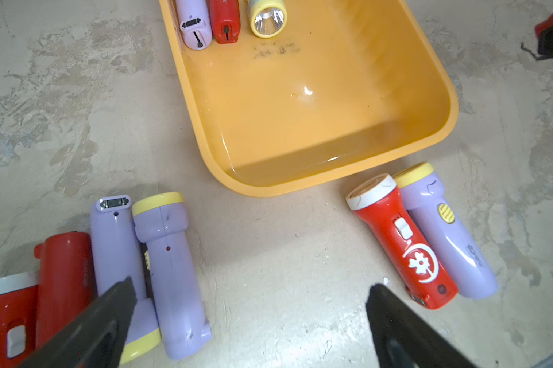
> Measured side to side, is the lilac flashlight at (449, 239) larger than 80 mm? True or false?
false
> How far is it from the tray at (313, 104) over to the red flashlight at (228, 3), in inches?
Roughly 5.8 in in a straight line.
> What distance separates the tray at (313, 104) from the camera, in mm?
The camera is 296 mm from the tray at (313, 104).
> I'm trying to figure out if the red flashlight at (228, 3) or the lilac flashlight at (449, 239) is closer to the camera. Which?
The lilac flashlight, it seems.
